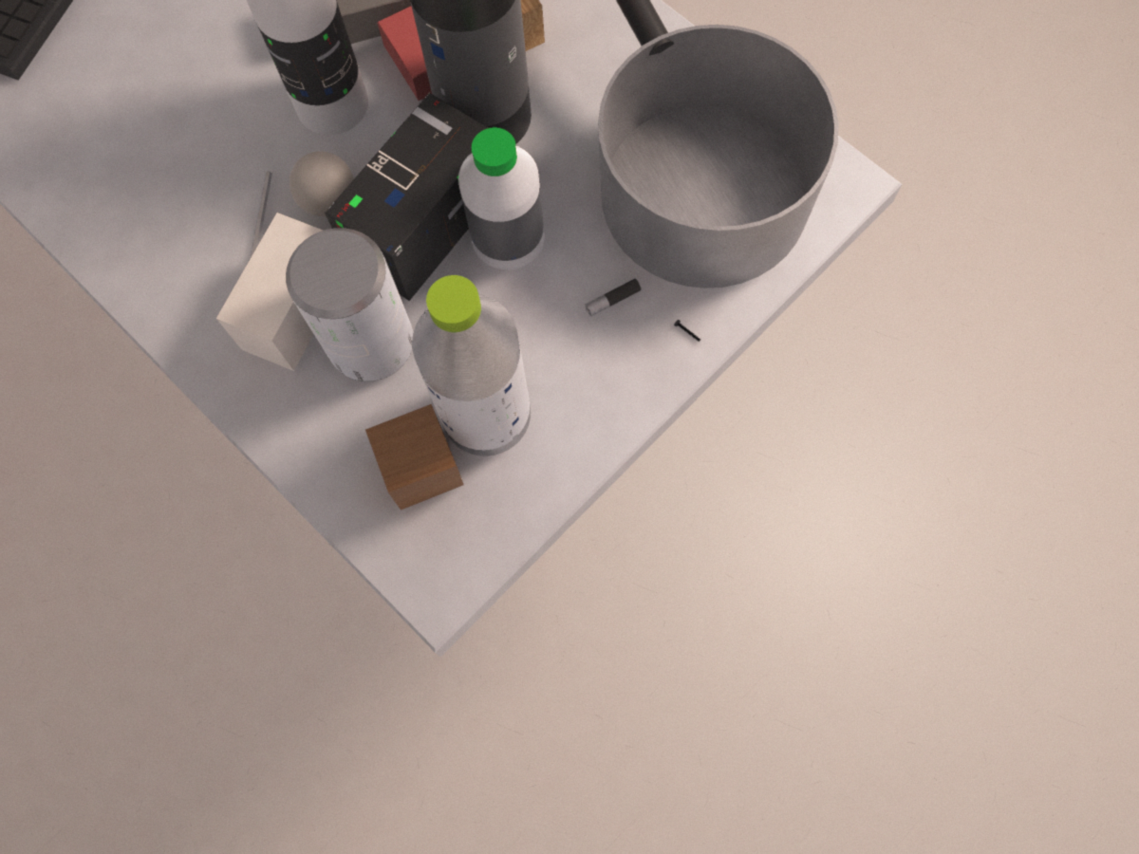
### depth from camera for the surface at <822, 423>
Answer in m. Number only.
1.61

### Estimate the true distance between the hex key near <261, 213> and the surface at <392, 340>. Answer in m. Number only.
0.18

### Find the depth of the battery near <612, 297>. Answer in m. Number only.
0.81

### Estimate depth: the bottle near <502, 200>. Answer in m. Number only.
0.74

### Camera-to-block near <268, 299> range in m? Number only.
0.76

